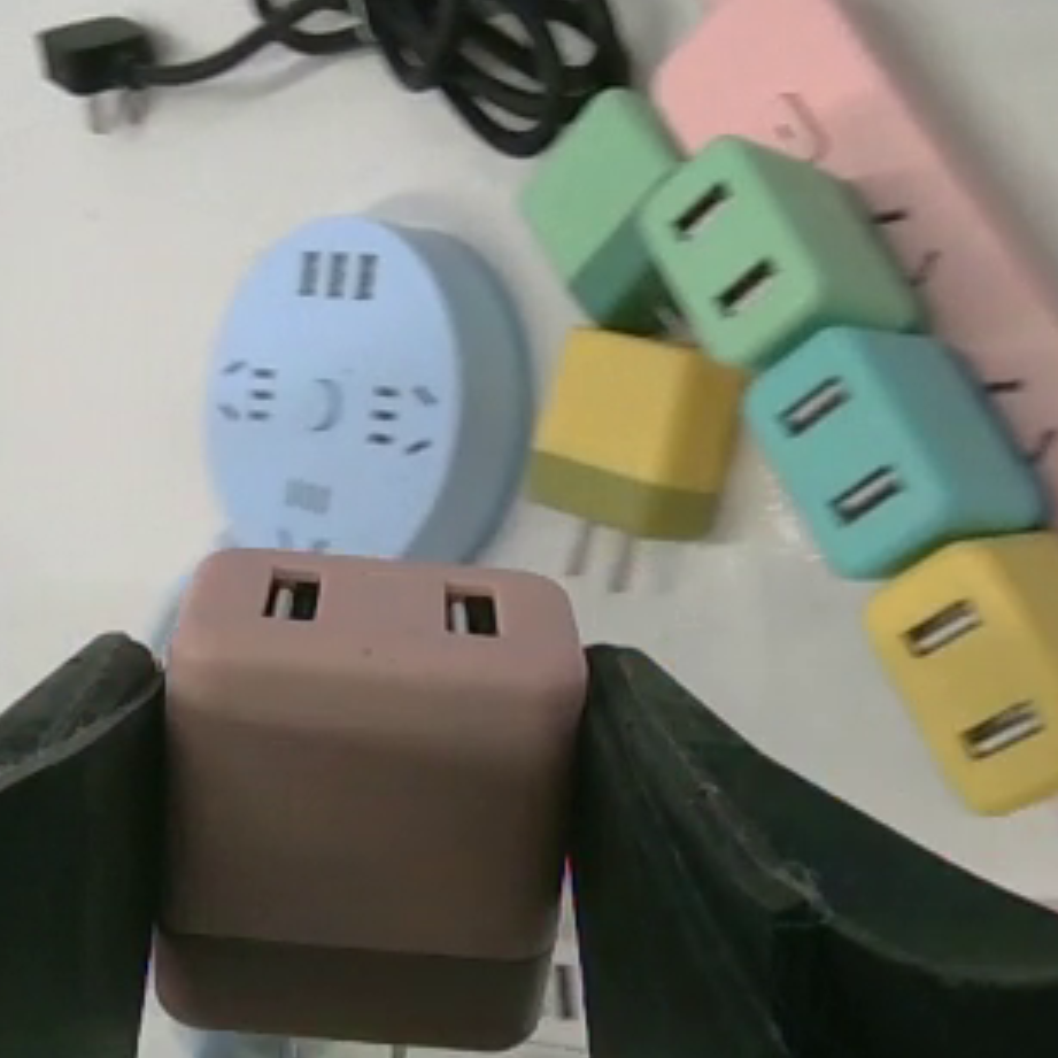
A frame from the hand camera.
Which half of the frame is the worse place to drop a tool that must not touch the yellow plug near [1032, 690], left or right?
right
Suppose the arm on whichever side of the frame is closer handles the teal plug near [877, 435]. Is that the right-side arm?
yes
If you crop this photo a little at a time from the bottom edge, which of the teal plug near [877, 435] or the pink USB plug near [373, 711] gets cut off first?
the pink USB plug
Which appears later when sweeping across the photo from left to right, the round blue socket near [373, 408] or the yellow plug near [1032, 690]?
the yellow plug
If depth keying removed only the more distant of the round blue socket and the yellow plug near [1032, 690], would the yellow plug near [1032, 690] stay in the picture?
yes
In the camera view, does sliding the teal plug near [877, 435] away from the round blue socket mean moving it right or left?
right
